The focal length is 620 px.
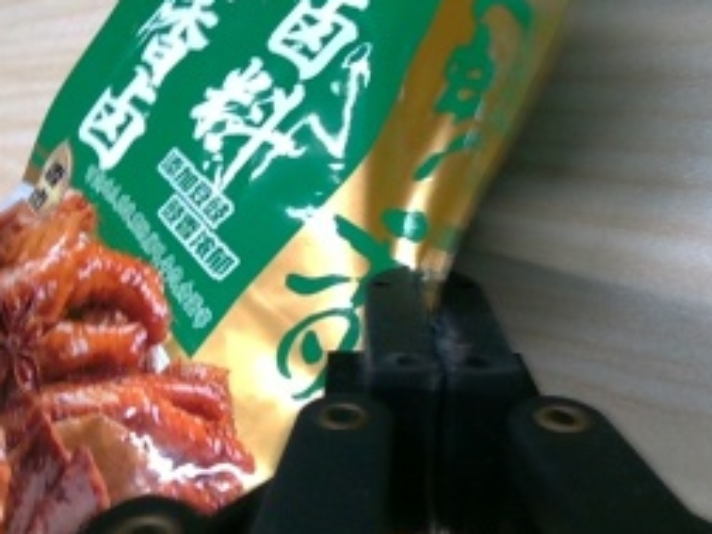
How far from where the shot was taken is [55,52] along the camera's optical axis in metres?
0.198

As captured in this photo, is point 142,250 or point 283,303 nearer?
point 283,303

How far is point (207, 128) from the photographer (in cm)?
12.6

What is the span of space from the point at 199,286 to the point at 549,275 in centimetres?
6.8

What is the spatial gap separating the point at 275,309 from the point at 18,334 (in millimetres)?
89

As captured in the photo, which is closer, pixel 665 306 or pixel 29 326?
pixel 665 306

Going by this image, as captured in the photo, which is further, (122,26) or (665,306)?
(122,26)

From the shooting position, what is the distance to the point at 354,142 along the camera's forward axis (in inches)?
3.91

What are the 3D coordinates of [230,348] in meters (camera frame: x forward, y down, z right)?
(0.116, 0.016, -0.024)

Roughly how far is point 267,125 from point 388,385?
0.060 meters

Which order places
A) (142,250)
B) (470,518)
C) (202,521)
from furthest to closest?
(142,250) → (470,518) → (202,521)

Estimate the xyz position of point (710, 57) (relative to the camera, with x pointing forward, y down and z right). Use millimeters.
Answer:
(109, -37, 63)

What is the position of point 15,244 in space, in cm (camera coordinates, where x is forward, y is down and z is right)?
(16.7, -0.6, -9.3)

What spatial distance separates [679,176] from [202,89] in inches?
3.75

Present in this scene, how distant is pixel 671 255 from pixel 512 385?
0.165ft

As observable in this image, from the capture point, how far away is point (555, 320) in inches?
4.55

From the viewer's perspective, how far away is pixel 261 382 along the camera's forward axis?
0.105 m

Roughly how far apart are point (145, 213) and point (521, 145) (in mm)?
86

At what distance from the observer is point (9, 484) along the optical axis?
0.476 ft

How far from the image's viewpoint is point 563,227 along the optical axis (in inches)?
4.61

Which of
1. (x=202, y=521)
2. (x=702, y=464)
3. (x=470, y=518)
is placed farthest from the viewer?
(x=702, y=464)

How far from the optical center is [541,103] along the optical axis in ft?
0.410

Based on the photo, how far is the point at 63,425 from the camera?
0.461 feet
